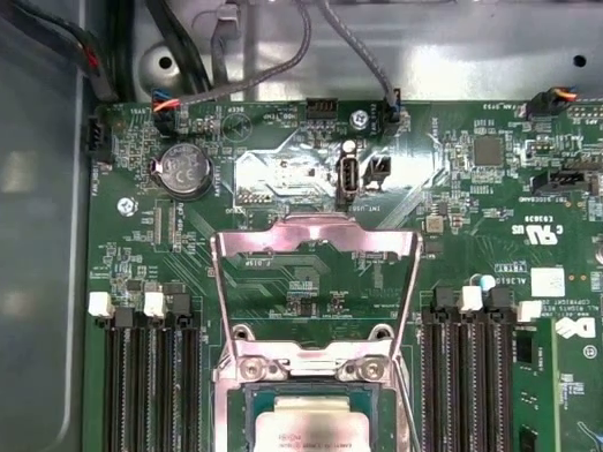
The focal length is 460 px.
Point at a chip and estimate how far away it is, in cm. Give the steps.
Position in the image: (488, 147)
Opposite edges: (474, 151), (503, 151)
Span in the image = 503 - 474 = 29 px
Actual span: about 1.2 cm
Depth = focal length * actual span / span in the image = 460 * 1.2 / 29 = 19.0 cm
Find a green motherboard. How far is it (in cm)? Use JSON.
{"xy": [528, 352], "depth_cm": 16.1}
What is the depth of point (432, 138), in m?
0.185
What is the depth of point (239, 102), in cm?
18.8
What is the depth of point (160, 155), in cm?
18.2
